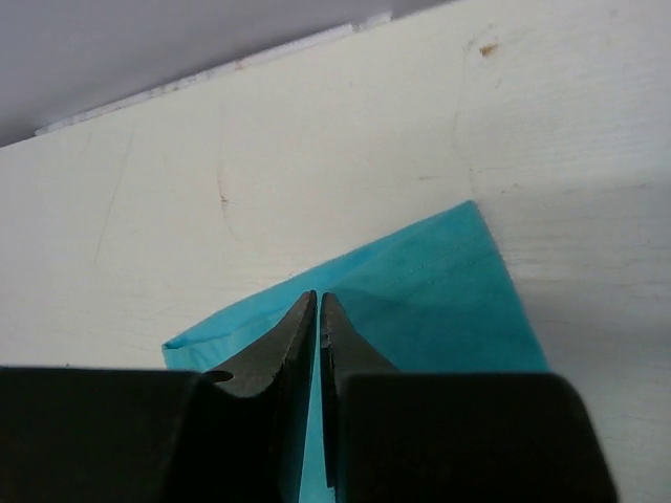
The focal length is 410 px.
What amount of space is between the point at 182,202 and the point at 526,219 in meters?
0.168

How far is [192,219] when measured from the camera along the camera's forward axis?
213mm

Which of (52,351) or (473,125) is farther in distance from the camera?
(52,351)

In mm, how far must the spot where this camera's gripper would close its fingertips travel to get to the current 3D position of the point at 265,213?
58

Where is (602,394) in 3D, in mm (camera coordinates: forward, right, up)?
(117, 77, -39)

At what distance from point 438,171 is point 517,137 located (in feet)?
0.089

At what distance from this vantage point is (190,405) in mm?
33

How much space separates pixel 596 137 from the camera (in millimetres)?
121

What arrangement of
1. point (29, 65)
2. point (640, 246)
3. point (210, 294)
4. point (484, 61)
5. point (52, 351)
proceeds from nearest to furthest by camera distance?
point (640, 246), point (484, 61), point (210, 294), point (29, 65), point (52, 351)

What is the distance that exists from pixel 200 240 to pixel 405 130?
11.6cm

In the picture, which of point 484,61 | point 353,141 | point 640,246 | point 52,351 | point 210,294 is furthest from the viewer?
point 52,351

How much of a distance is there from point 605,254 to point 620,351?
2.8 centimetres

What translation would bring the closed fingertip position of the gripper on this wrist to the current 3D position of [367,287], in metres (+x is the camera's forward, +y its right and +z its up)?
(0.005, 0.018, 0.005)

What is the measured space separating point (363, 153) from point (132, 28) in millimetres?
133

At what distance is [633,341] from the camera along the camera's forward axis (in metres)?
0.114

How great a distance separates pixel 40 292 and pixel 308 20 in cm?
26.8

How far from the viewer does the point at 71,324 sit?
10.67 inches

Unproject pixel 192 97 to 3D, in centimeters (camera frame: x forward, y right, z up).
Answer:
(21.7, -7.6, 8.5)

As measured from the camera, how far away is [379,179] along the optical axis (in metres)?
0.157

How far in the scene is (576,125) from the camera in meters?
0.123

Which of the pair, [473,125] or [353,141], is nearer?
[473,125]

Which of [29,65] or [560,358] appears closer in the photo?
[560,358]

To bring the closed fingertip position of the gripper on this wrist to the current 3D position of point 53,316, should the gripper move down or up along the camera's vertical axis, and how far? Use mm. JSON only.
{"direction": "down", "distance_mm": 25}

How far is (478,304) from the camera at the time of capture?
13.4 centimetres

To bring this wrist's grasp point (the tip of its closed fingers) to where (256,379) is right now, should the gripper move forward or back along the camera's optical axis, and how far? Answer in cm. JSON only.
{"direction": "back", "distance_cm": 7.5}

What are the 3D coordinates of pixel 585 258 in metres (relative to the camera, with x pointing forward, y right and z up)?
(0.121, 0.074, 0.000)

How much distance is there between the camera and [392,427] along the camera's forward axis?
3.2cm
